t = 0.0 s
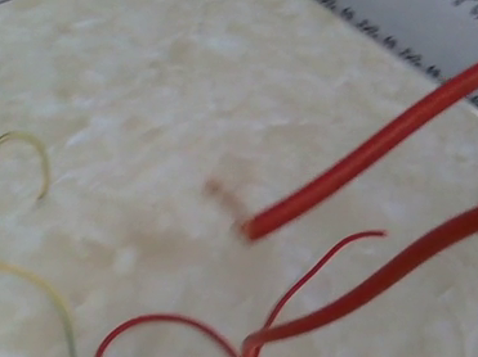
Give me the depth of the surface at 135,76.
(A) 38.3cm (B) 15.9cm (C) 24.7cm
A
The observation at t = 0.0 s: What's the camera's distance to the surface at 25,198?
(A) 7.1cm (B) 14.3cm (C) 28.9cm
C
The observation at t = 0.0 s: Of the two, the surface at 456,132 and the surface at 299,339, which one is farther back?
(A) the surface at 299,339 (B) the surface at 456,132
B
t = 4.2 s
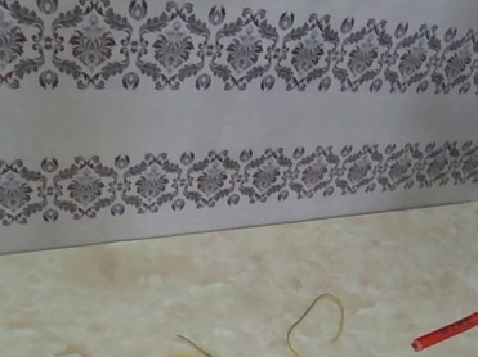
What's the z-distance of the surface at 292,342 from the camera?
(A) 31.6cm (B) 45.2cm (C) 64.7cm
B
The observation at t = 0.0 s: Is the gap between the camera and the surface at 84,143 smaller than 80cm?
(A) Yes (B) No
A
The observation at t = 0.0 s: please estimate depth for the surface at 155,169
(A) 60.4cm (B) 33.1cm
B
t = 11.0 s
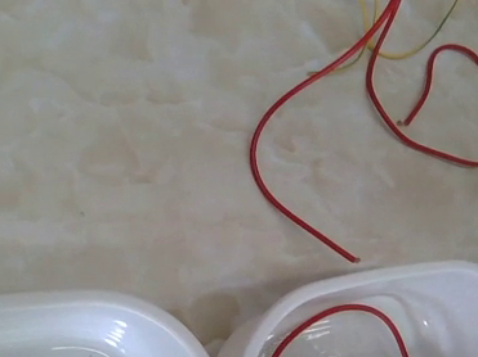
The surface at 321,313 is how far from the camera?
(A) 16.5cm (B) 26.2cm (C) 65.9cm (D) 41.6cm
B
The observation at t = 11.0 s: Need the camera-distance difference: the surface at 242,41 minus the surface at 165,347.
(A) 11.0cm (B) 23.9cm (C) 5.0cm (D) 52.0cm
A
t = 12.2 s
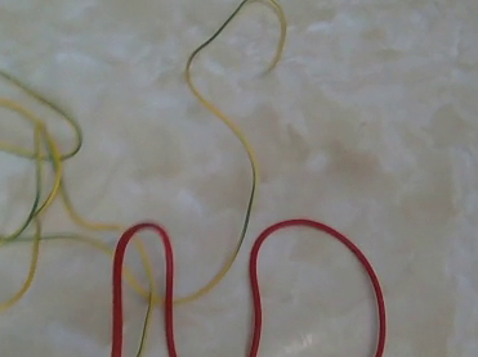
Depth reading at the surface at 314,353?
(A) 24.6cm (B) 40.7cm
A
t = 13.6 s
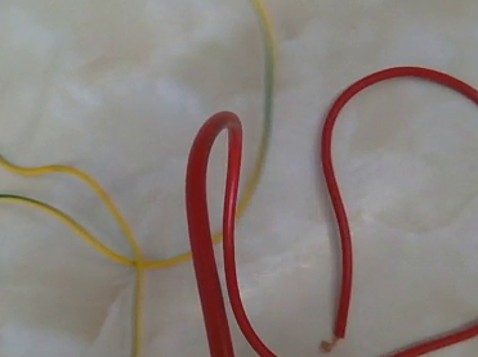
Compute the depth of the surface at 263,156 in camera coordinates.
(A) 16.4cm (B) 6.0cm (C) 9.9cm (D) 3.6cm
A
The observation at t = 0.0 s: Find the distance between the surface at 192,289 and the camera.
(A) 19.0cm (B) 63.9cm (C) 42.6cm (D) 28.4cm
D
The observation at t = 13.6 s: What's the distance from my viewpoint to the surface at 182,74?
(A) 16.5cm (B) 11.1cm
A
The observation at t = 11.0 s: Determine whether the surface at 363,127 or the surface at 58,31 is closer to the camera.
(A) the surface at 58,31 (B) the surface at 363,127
A
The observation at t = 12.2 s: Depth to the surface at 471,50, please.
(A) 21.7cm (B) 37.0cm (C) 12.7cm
B
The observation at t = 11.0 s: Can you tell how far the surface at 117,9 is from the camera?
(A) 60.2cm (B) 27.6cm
B
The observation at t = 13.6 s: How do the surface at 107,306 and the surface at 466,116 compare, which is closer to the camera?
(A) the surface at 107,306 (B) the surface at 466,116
A
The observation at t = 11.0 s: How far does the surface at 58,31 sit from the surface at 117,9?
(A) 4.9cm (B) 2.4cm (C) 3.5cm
C
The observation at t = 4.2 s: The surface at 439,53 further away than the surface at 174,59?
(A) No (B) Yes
B
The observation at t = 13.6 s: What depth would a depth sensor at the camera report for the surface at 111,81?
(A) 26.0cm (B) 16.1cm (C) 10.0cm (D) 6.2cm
B
